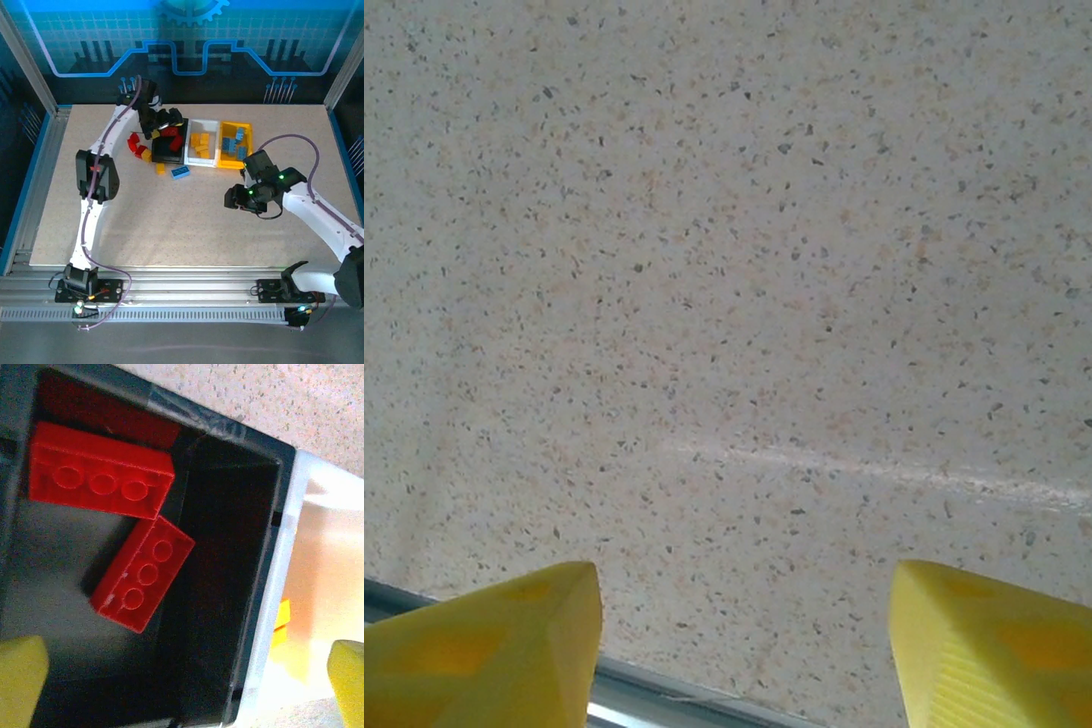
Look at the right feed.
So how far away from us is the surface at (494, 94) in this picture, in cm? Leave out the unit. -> 23.5
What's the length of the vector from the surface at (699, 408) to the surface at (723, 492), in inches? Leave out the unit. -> 1.4
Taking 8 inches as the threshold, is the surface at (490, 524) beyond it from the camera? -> yes
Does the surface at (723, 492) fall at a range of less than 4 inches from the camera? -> no
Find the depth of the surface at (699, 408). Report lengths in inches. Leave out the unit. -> 9.1
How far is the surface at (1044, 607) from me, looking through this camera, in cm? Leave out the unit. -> 7.1
